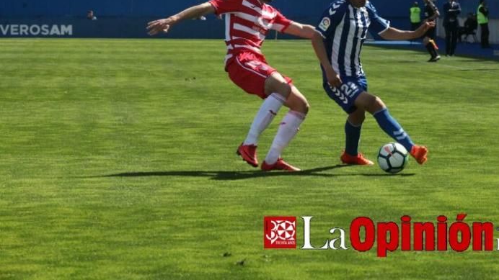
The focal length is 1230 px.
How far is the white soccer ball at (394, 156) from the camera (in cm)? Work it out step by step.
Edge pixels: (392, 141), (392, 174)
Physical span ≈ 28.5 cm
Apparent span = 174 − 141 = 33 px
Depth = focal length × physical span / apparent span = 1230 × 28.5 / 33 = 1062.3 cm
